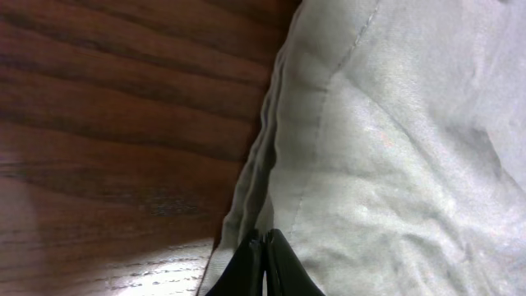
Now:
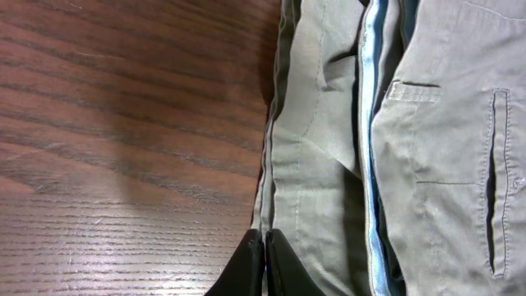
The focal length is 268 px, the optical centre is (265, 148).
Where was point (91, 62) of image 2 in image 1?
out of view
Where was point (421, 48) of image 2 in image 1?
out of view
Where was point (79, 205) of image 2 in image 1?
out of view
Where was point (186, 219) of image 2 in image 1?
out of view
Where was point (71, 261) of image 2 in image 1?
out of view
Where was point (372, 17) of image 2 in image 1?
out of view
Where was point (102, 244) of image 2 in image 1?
out of view
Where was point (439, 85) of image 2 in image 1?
out of view
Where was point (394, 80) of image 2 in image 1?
out of view
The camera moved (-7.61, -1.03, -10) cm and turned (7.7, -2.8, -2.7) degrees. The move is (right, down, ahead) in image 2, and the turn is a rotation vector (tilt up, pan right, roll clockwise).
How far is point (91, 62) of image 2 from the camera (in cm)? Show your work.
Same point in image 1: out of view, so can't triangulate
Estimated depth: about 12.9 cm
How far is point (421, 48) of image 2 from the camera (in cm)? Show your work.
Same point in image 1: out of view, so can't triangulate
Estimated depth: about 19.1 cm
